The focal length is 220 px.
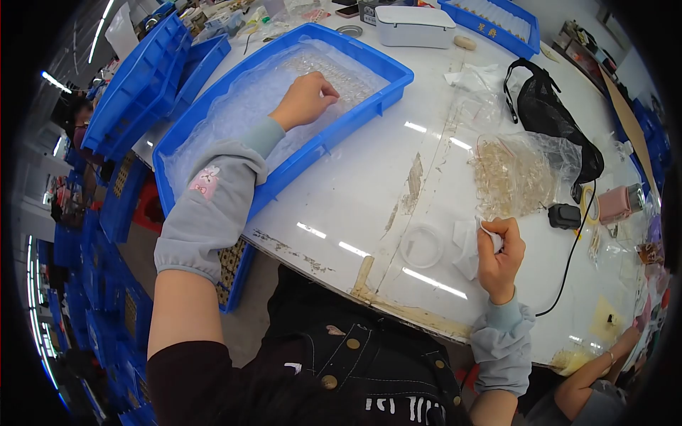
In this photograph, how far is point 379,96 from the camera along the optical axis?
0.32 meters

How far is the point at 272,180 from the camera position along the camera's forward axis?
313 mm

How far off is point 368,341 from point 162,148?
63.6 centimetres

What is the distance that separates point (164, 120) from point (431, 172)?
793 millimetres

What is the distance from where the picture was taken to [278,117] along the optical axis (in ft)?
0.91

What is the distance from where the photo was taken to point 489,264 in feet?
0.76

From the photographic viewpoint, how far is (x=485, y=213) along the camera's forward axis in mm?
327

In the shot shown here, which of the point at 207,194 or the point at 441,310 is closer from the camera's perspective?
the point at 207,194

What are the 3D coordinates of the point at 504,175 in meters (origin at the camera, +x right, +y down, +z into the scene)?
(0.297, -0.082, 0.325)

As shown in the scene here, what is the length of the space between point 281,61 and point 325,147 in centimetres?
35.2

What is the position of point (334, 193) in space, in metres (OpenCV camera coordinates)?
(-0.021, -0.045, 0.373)

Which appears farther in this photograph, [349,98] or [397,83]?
[349,98]

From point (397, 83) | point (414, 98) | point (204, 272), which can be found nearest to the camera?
point (204, 272)

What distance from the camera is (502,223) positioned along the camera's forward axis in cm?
22.4

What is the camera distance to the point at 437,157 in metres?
0.36

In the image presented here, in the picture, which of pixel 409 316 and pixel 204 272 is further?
pixel 409 316

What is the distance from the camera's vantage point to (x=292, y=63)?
0.43 meters

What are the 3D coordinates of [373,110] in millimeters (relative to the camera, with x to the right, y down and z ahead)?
(47, -191, 349)

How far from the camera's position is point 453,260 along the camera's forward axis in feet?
1.06

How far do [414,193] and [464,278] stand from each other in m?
0.17

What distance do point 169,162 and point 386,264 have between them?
0.58 metres

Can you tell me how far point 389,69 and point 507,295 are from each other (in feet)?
1.44

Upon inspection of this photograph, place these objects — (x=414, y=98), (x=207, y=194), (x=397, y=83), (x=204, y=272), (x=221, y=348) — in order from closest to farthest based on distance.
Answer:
1. (x=221, y=348)
2. (x=204, y=272)
3. (x=207, y=194)
4. (x=397, y=83)
5. (x=414, y=98)
